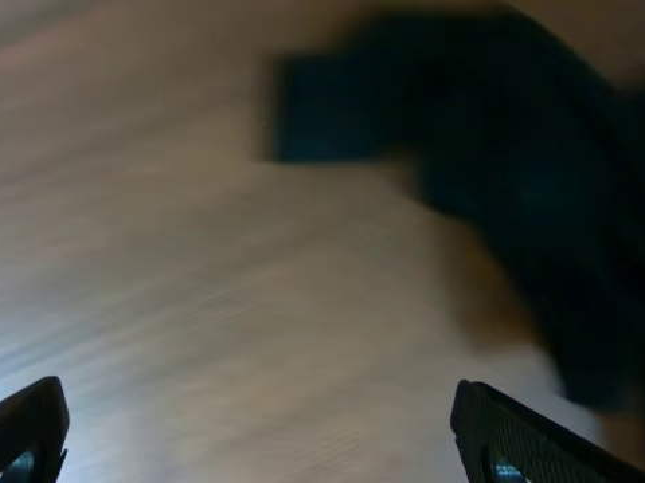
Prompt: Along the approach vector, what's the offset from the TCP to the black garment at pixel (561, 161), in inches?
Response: 6.8in

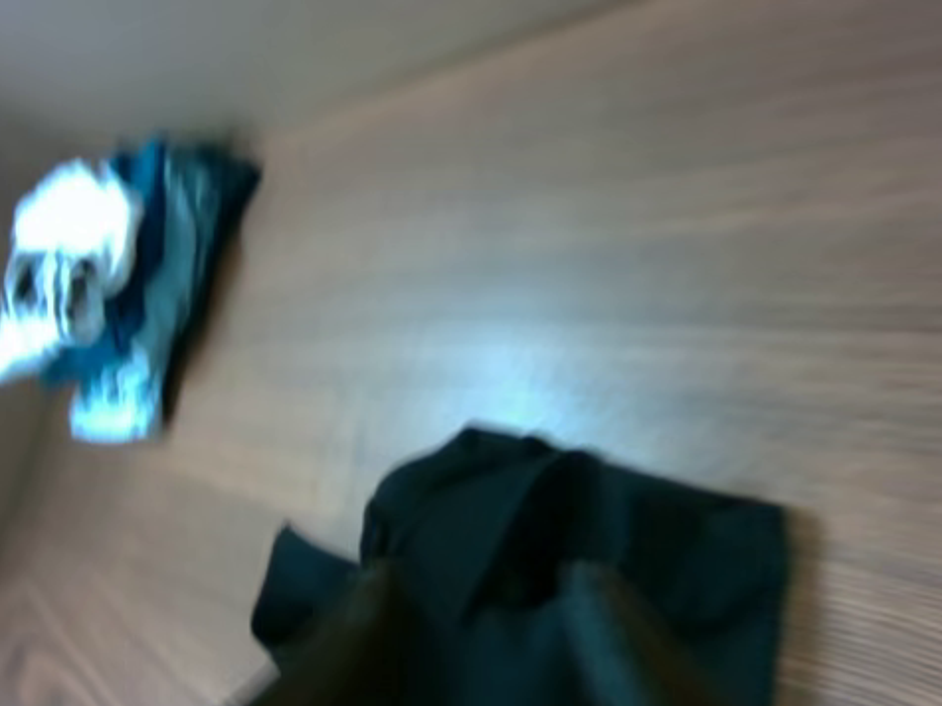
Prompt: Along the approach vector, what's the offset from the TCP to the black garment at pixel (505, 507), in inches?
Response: 7.6in

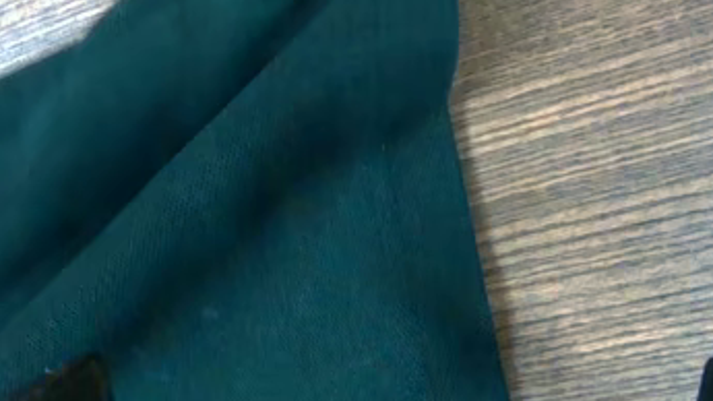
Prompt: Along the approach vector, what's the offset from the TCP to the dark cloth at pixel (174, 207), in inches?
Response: 2.2in

